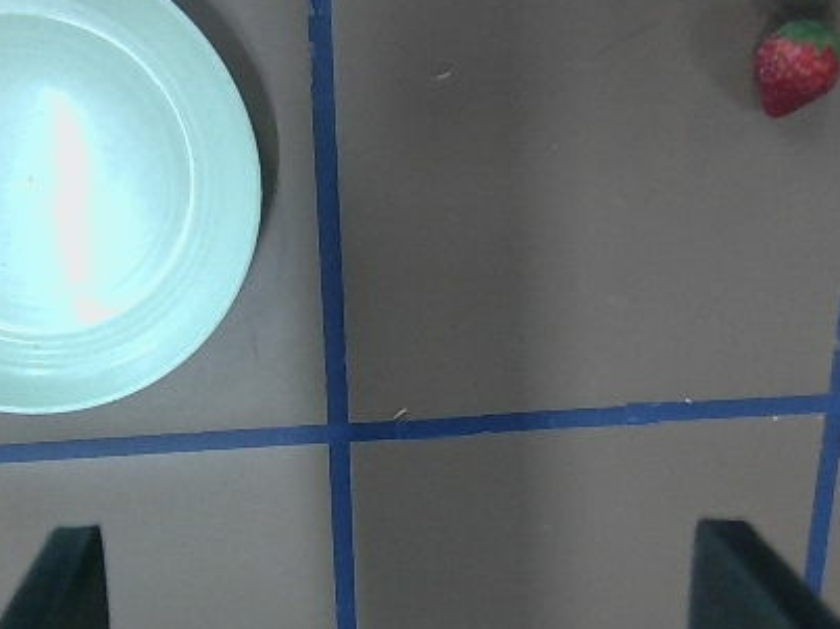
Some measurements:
The TCP must translate sideways to align with the strawberry @ <799, 57>, by 6.7 inches right.
To be level with the strawberry @ <799, 57>, the gripper must still advance 10.0 inches.
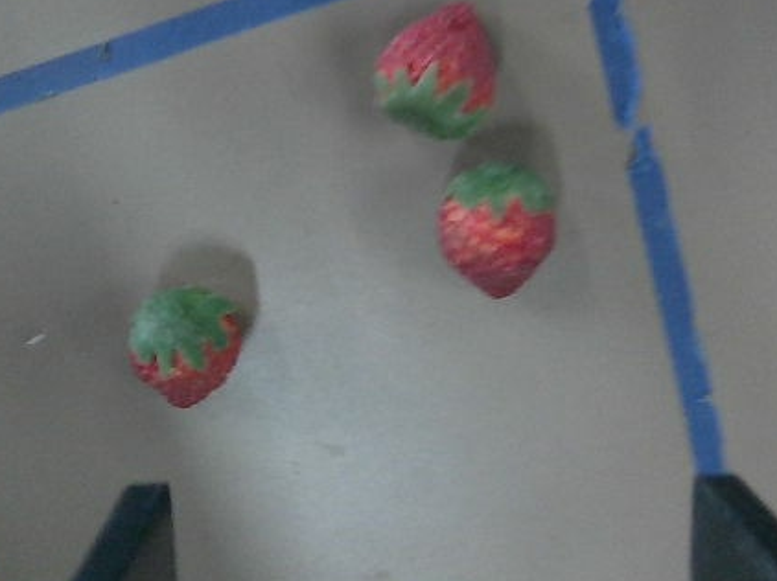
The TCP must translate sideways to align with the strawberry @ <496, 217>, by 0.8 inches right.
To be level with the strawberry @ <496, 217>, the gripper must still advance 2.4 inches.
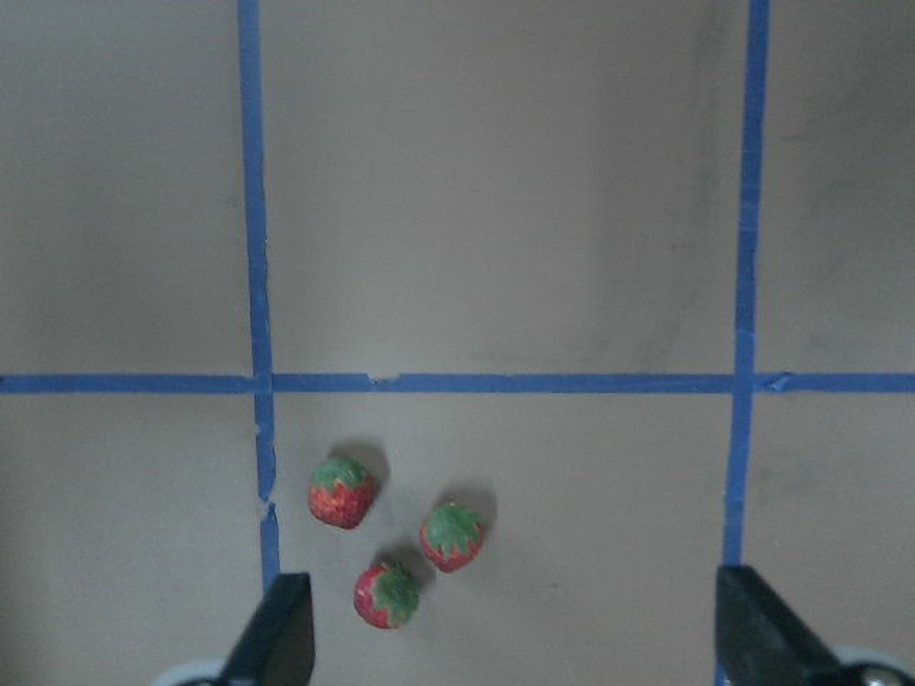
The TCP must translate sideways to align with the strawberry @ <340, 486>, by 2.8 inches left.
To be level with the strawberry @ <340, 486>, the gripper must still advance 6.2 inches.
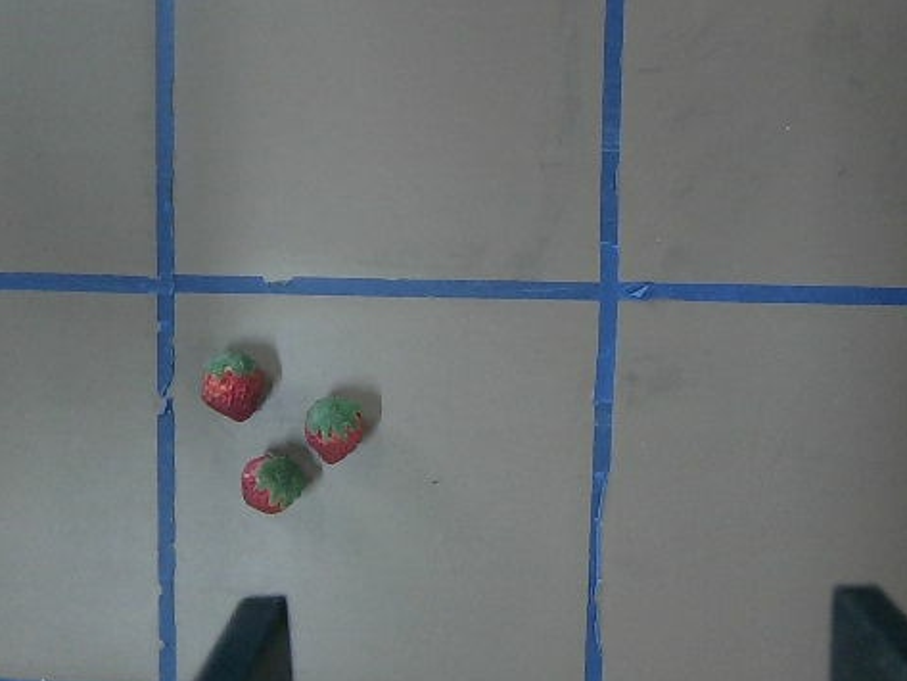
The TCP must translate sideways to align with the strawberry @ <236, 384>, by 5.8 inches left.
To be level with the strawberry @ <236, 384>, the gripper must still advance 12.1 inches.
